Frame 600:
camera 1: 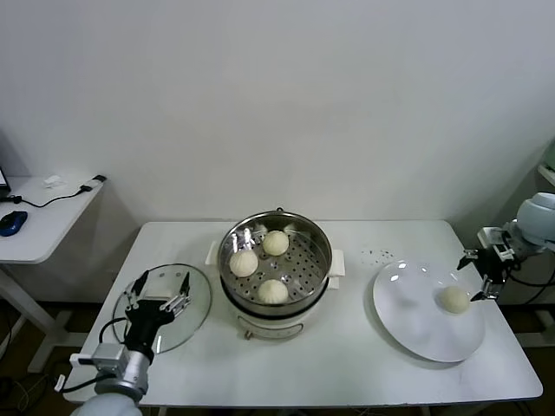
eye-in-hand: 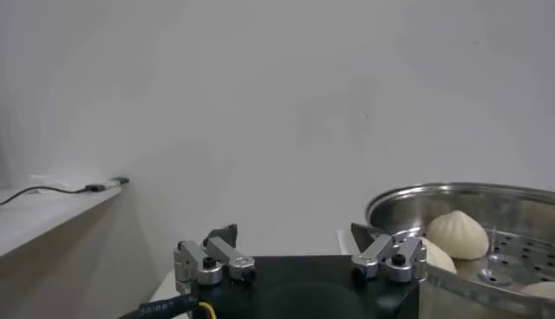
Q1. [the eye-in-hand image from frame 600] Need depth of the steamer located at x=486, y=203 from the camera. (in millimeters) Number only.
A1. 436

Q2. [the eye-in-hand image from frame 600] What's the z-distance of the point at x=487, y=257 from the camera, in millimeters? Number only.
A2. 380

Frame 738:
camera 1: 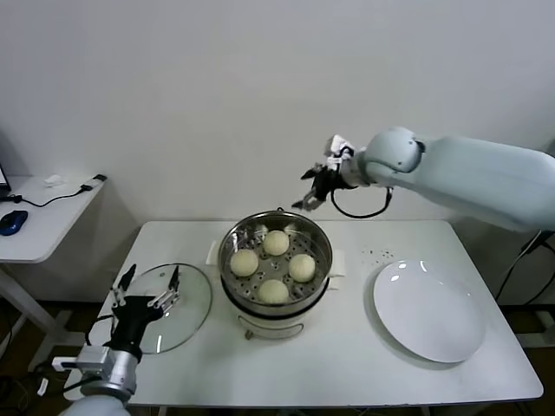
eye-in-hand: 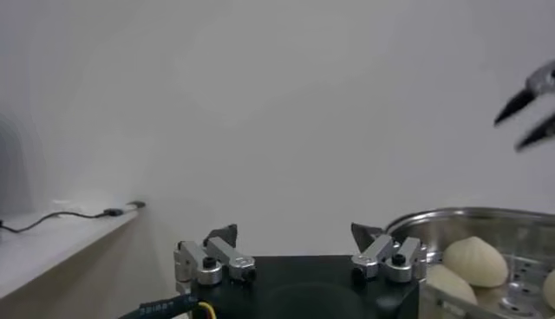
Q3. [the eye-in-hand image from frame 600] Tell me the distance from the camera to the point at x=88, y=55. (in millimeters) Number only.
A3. 591

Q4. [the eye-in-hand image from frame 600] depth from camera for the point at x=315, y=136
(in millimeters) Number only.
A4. 620

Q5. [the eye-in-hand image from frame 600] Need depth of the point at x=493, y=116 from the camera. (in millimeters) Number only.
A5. 605

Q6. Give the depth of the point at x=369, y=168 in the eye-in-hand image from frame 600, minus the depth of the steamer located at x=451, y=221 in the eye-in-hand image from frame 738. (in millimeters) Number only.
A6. 181

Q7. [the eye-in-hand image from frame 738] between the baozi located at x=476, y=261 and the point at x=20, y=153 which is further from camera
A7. point at x=20, y=153

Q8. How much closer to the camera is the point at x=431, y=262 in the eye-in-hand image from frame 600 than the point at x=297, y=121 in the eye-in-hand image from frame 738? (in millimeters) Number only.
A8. 311

